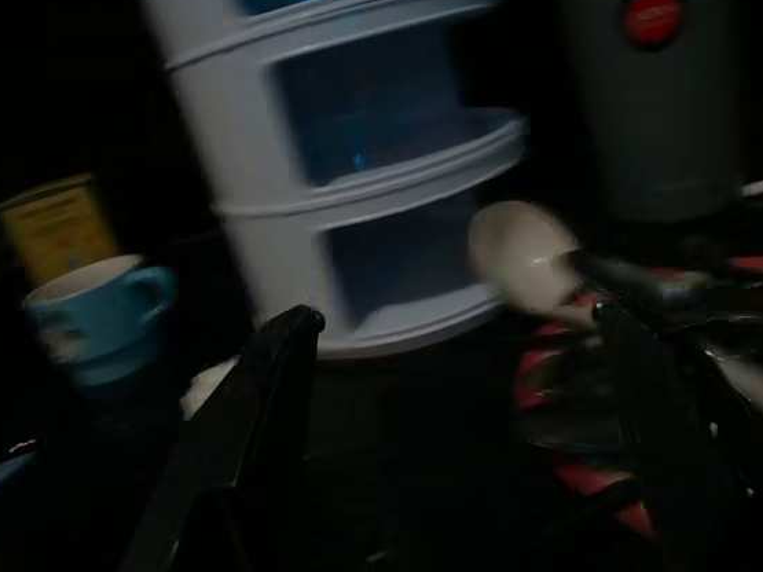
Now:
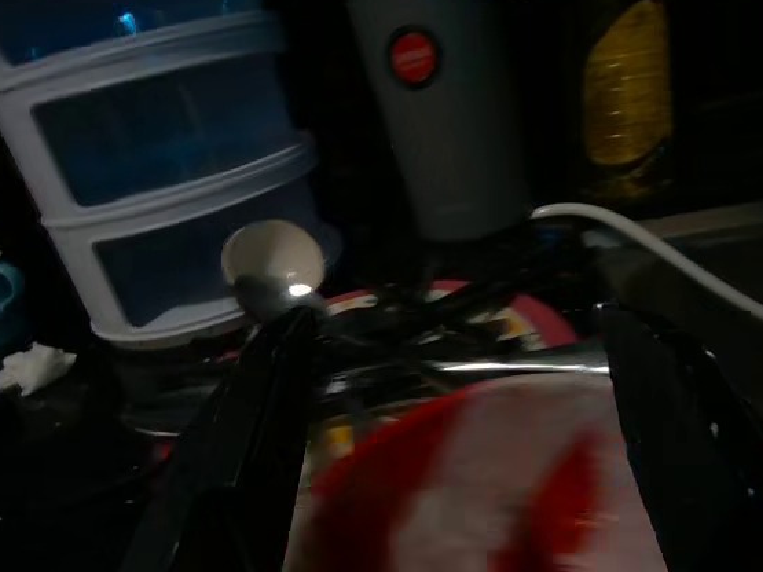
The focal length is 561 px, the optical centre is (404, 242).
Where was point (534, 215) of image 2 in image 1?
[748, 192]
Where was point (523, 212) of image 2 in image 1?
[733, 190]
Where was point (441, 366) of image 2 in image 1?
out of view
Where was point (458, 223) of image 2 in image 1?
[676, 202]
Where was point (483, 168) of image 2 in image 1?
[710, 140]
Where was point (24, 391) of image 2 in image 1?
hidden
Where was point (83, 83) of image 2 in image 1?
[331, 35]
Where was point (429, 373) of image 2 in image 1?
out of view
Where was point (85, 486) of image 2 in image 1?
[437, 525]
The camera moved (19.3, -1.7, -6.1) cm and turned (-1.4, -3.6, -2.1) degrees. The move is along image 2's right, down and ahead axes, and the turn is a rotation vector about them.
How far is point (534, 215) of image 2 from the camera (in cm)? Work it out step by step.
In image 1: (748, 192)
Lens distortion: small
Without the rotation = (748, 192) rotated by (1.4, 3.6, 2.1) degrees = (801, 190)
Disparity in x = 801 - 534 = 267 px
Pixels from centre = 801 - 404 = 397 px
Depth = (focal length · move right - pixels from centre · move ahead) / disparity = (561 · 19.3 - 397 · (-6.1)) / 267 = (10827.3 - (-2421.7)) / 267 = 13249 / 267 = 49.6 cm
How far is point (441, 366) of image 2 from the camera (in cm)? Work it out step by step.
In image 1: out of view, so can't triangulate
Depth ≈ 27.5 cm
